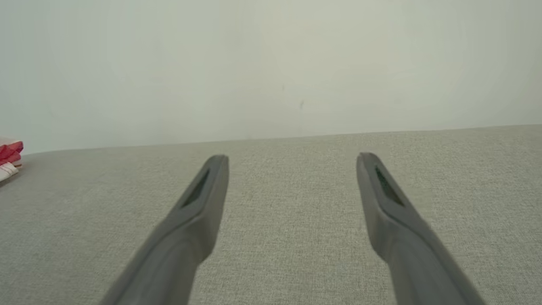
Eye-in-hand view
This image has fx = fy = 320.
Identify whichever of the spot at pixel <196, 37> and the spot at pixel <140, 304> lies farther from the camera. The spot at pixel <196, 37> is the more distant one.
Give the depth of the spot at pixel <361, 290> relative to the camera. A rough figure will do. The camera is 22cm from the spot at pixel <361, 290>.
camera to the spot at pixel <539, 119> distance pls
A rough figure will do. It's about 52cm away.
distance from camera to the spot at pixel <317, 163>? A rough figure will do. That's 38cm.
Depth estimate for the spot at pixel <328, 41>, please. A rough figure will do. Roughly 56cm from the viewpoint.
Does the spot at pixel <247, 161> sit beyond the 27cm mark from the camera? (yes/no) Yes
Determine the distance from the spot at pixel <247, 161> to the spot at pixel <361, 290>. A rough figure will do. About 24cm.
